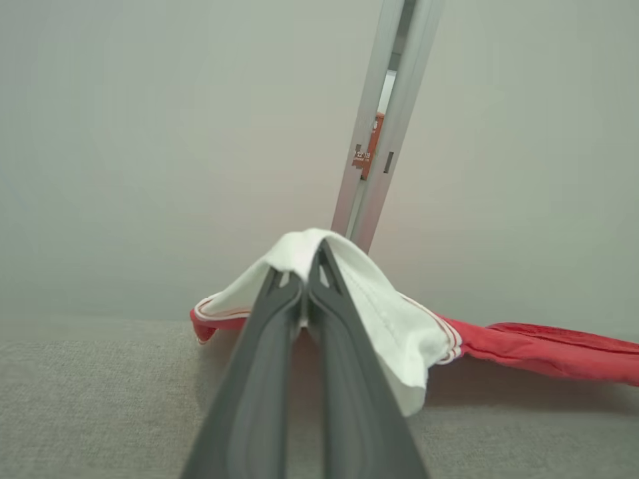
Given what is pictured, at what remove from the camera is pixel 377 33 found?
0.449 metres

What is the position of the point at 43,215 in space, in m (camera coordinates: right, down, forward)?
(-0.421, -0.036, 0.451)

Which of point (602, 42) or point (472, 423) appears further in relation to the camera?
point (602, 42)

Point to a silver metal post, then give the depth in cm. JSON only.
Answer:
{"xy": [380, 133], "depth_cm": 51.3}

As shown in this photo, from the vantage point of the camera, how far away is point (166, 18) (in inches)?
15.06

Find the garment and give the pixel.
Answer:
(393,326)

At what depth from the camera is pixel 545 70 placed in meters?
0.517

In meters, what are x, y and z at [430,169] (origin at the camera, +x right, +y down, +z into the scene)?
(0.184, -0.118, 0.551)

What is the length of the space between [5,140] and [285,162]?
0.395 meters

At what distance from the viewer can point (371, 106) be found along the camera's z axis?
49.3 cm

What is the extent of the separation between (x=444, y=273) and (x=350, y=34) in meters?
0.452

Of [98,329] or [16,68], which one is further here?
[16,68]

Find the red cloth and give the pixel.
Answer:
(566,352)

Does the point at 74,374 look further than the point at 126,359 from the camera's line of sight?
No

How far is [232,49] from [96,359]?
1.307 feet

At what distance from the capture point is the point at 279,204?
529 millimetres

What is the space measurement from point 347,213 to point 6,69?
0.523 metres

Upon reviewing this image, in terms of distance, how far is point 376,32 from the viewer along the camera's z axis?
17.62 inches

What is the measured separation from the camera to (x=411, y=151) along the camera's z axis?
53.1cm

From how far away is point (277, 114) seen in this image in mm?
467
